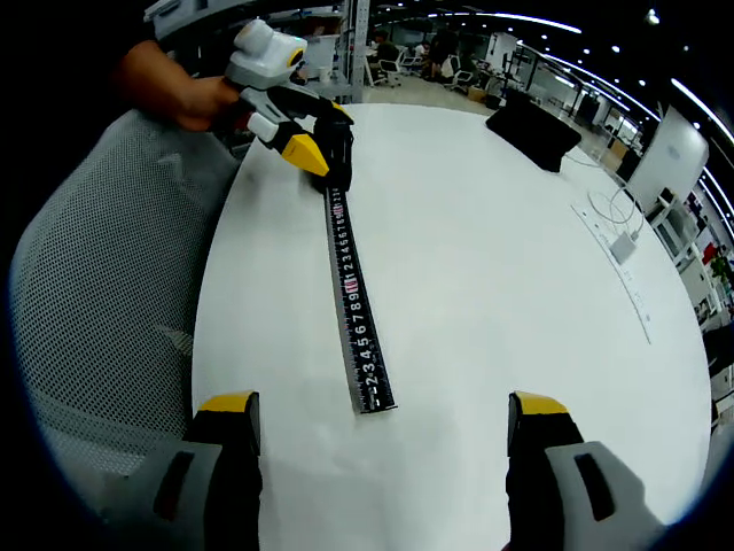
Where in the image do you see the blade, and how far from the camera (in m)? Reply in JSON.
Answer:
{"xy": [353, 301], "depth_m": 0.192}

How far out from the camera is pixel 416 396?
0.166 m

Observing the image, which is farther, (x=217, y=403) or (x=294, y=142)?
(x=294, y=142)

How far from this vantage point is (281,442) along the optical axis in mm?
138

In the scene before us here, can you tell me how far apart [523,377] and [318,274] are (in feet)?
0.683

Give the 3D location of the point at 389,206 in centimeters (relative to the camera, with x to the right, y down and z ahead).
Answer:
(1.5, -8.9, 27.6)

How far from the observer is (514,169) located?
38.0cm

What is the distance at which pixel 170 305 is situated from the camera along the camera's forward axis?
0.180m

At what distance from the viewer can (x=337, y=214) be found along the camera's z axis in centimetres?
25.0

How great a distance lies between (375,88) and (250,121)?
4.080m

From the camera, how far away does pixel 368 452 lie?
0.462 ft

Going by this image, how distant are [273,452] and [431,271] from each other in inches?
8.19

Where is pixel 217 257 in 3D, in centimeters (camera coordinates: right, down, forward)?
(-17.1, -2.6, 22.1)

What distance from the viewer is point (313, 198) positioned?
0.278 metres

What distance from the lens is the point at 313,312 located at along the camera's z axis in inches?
7.77

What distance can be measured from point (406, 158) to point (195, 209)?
1.042 feet

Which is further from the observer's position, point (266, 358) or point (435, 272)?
point (435, 272)

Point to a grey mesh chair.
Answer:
(104, 288)

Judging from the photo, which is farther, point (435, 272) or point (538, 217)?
point (538, 217)
